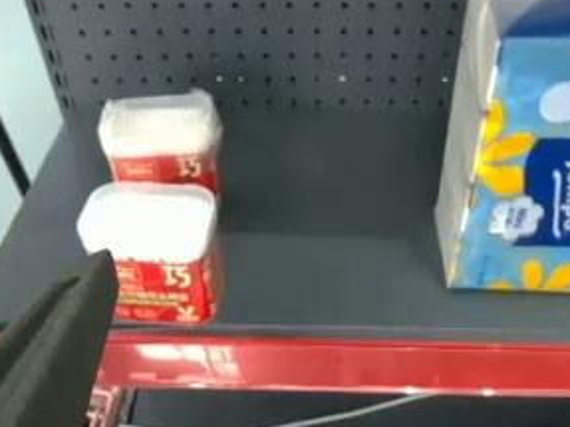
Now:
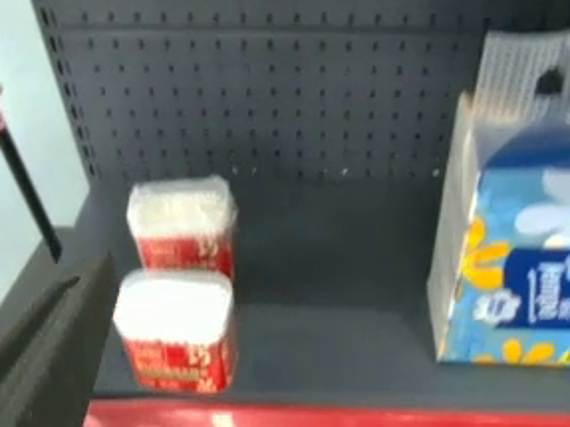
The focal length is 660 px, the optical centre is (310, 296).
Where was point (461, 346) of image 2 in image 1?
[475, 268]
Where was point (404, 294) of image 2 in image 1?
[410, 225]
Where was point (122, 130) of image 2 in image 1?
[97, 53]
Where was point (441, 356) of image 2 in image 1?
[452, 282]
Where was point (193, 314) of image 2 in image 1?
[171, 231]
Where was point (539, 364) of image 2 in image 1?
[562, 290]
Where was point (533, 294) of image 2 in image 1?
[557, 202]
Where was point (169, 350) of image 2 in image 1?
[143, 269]
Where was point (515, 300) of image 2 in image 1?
[537, 210]
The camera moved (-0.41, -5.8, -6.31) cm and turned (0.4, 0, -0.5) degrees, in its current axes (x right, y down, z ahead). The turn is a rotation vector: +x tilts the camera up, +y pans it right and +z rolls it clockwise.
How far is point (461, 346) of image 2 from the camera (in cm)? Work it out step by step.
Same point in image 1: (475, 268)
Lens distortion: small
Without the rotation = (475, 268) rotated by (-0.4, 0, 0.5) degrees = (475, 274)
Parallax in y = 274 − 346 = -72 px
Pixels from centre = 274 − 296 = -22 px
Depth = (focal length × move down − pixels from centre × move ahead) ÷ parallax = (660 × (-5.8) − (-22) × (-6.31)) ÷ (-72) = (-3828 − 138.82) ÷ (-72) = -3966.82 ÷ (-72) = 55.1 cm
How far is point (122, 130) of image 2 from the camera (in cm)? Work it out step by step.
Same point in image 1: (97, 53)
Lens distortion: small
Without the rotation = (97, 53) rotated by (-0.4, 0, 0.5) degrees = (100, 56)
Parallax in y = 56 − 130 = -74 px
Pixels from centre = 56 − 296 = -240 px
Depth = (focal length × move down − pixels from centre × move ahead) ÷ parallax = (660 × (-5.8) − (-240) × (-6.31)) ÷ (-74) = (-3828 − 1514.4) ÷ (-74) = -5342.4 ÷ (-74) = 72.2 cm
